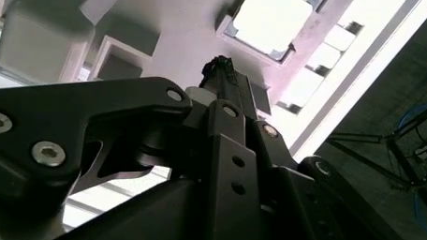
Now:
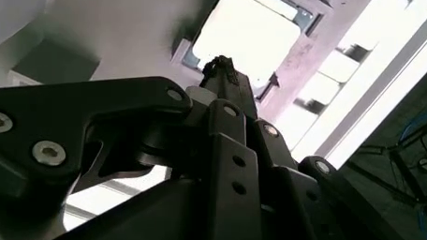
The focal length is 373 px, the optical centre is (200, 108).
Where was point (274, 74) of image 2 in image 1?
[291, 43]
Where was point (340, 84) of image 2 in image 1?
[341, 52]
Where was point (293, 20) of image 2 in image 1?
[307, 0]
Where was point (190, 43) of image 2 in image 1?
[231, 18]
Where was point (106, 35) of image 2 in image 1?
[167, 13]
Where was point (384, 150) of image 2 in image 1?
[381, 139]
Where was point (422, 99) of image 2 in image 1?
[418, 92]
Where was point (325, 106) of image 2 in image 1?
[329, 70]
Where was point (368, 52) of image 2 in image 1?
[362, 26]
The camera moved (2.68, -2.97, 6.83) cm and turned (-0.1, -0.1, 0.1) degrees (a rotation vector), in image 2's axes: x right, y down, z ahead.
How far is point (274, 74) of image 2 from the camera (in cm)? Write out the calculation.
Same point in image 1: (291, 43)
Lens distortion: small
Without the rotation = (291, 43) rotated by (0.1, 0.1, -0.1) degrees = (292, 42)
Shift in y = 42 - 74 = -32 px
Pixels from centre = 42 - 108 = -66 px
Depth = (focal length * move down - pixels from centre * move ahead) / shift = (373 * (-2.97) - (-66) * 6.83) / (-32) = (-1107.81 - (-450.78)) / (-32) = -657.03 / (-32) = 20.5 cm
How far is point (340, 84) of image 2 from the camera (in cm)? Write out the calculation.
Same point in image 1: (341, 52)
Lens distortion: small
Without the rotation = (341, 52) rotated by (0.1, 0.1, -0.1) degrees = (342, 51)
Shift in y = 51 - 84 = -33 px
Pixels from centre = 51 - 108 = -57 px
Depth = (focal length * move down - pixels from centre * move ahead) / shift = (373 * (-2.97) - (-57) * 6.83) / (-33) = (-1107.81 - (-389.31)) / (-33) = -718.5 / (-33) = 21.8 cm
